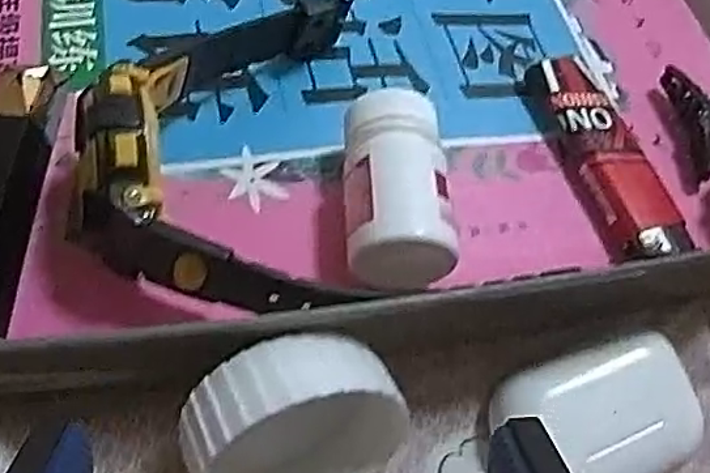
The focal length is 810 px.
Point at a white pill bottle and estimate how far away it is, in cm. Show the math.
Location: (399, 194)
Endpoints: (342, 193), (447, 188)
Span in the image = √((447 - 342)² + (193 - 188)²) = 105 px
Physical span ≈ 2.5 cm
Distance from the camera = focal length · physical span / span in the image = 810 · 2.5 / 105 = 19.3 cm
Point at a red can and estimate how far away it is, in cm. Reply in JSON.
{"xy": [606, 161], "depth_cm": 22.4}
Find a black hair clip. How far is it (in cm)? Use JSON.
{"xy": [702, 116], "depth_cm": 23.5}
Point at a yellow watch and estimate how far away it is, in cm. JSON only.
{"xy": [123, 141], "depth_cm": 17.0}
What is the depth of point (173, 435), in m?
0.191
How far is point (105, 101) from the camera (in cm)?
17.4
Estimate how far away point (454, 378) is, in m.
0.210
